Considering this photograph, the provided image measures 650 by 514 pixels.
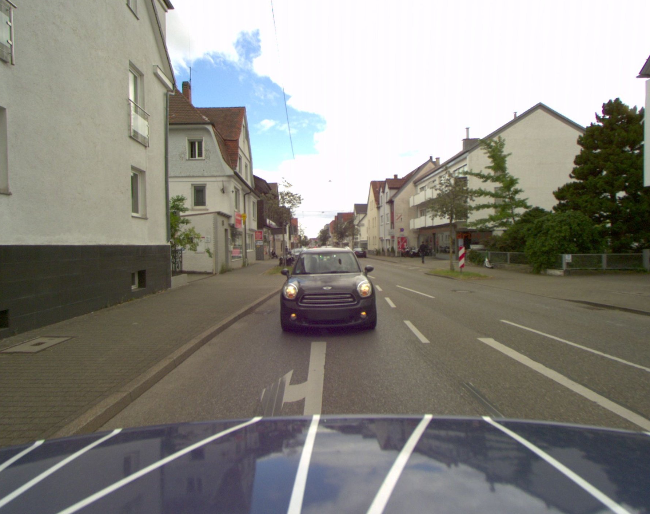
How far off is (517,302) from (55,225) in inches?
454

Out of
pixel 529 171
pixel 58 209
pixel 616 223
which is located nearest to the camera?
pixel 58 209

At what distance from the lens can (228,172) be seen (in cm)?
1993

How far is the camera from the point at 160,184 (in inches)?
427

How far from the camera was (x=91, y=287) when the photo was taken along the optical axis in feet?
24.1

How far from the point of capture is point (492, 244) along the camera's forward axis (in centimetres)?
2172

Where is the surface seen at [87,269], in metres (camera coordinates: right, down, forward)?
(-5.26, 0.28, 7.18)

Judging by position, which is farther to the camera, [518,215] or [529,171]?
[529,171]

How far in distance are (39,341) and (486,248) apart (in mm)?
22797

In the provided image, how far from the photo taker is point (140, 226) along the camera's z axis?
957 cm

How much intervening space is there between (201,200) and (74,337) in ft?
52.2

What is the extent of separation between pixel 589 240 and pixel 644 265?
2436 millimetres

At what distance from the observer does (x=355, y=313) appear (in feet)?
19.2

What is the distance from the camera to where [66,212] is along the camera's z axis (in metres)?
6.59

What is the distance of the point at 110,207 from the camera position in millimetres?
8047

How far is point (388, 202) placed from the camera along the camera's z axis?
44330mm

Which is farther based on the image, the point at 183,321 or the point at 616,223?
the point at 616,223

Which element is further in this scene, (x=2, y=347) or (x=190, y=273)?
(x=190, y=273)

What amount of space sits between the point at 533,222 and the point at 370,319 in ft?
49.1

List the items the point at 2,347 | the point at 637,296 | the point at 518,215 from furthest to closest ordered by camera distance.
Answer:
the point at 518,215 → the point at 637,296 → the point at 2,347

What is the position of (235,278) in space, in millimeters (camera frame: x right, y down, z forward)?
(-4611, 1104, 16910)

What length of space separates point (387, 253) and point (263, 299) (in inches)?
1525

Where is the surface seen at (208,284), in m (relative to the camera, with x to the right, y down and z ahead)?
(-5.10, 1.18, 14.34)
